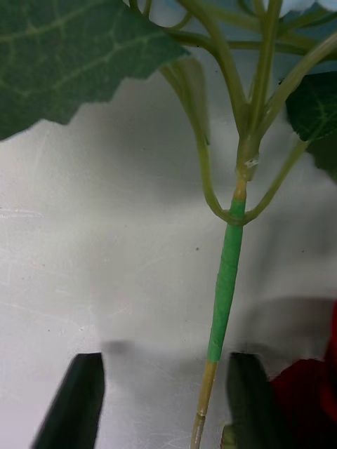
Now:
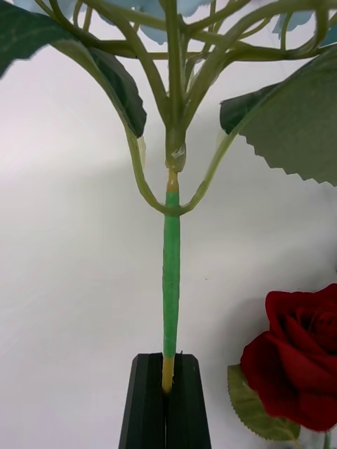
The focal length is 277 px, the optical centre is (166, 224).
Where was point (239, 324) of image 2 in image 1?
[256, 341]
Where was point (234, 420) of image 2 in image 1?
out of view
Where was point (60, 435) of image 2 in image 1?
out of view
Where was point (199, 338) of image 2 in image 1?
[174, 357]
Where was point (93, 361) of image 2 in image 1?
out of view
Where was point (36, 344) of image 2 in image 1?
out of view
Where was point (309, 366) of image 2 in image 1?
out of view
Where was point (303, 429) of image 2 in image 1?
out of view
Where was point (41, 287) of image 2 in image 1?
out of view
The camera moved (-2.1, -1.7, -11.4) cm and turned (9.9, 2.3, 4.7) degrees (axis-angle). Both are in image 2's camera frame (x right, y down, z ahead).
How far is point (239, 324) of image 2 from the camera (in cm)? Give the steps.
In image 1: (256, 341)
Lens distortion: small
With the camera's turn undone = (256, 341) rotated by (-9.9, -2.3, -4.7) degrees = (264, 392)
Shift in y = 392 − 324 = 68 px
Pixels from centre = 392 − 224 = 168 px
Depth = (focal length × move down − pixels from centre × move ahead) / shift = (277 × (-1.7) − 168 × (-11.4)) / 68 = (-470.9 − (-1915.2)) / 68 = 1444.3 / 68 = 21.2 cm
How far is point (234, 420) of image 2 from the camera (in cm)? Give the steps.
In image 1: out of view, so can't triangulate
Depth by eye ≈ 22.1 cm
